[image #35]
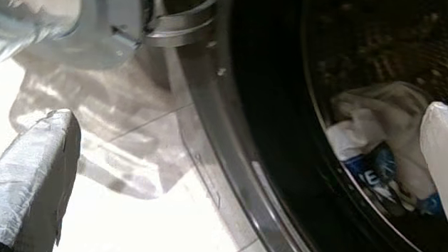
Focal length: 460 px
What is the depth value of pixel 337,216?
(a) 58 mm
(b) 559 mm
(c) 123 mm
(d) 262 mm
(b) 559 mm
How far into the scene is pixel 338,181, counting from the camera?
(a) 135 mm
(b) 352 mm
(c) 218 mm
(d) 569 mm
(d) 569 mm
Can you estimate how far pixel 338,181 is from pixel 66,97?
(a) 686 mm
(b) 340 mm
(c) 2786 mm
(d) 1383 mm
(a) 686 mm
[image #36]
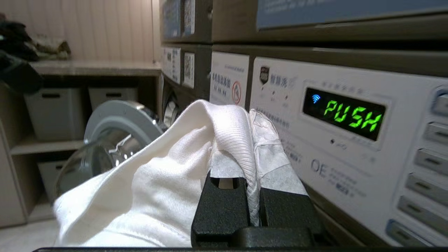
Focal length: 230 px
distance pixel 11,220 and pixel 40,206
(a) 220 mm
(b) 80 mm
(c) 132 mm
(c) 132 mm
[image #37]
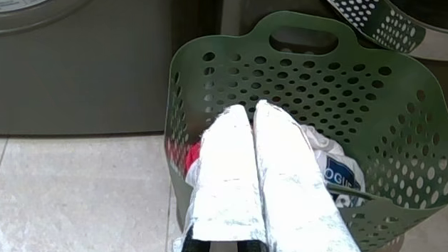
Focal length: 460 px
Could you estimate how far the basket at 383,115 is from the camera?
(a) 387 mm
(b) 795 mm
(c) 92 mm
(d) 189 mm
(b) 795 mm
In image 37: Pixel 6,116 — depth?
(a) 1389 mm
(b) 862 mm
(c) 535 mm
(b) 862 mm
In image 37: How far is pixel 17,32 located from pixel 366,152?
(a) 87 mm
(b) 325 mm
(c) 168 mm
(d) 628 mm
(d) 628 mm
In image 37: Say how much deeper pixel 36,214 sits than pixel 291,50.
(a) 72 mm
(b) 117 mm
(b) 117 mm
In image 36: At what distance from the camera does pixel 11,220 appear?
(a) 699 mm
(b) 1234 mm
(b) 1234 mm
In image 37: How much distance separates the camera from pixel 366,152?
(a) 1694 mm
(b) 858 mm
(b) 858 mm
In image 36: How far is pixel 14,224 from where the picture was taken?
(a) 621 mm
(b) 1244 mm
(b) 1244 mm
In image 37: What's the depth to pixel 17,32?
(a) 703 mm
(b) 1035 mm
(a) 703 mm
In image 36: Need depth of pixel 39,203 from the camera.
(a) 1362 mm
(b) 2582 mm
(a) 1362 mm
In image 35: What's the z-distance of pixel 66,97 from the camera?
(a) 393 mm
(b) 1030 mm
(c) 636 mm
(b) 1030 mm
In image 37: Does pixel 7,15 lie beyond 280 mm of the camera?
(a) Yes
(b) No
(a) Yes
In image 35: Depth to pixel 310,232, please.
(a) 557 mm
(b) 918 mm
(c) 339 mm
(a) 557 mm
